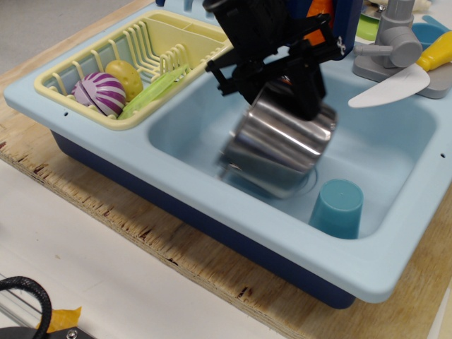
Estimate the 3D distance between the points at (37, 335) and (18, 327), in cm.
1.4
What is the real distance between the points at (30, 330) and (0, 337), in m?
0.018
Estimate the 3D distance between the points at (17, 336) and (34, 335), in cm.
1.0
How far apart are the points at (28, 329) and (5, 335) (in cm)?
1.4
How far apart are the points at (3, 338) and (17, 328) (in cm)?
0.9
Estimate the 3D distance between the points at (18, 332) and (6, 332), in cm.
0.7
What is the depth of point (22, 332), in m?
0.266
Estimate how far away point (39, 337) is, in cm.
26.3
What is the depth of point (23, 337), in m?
0.263
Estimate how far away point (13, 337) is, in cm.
26.3
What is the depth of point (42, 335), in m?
0.264
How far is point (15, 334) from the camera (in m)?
0.265
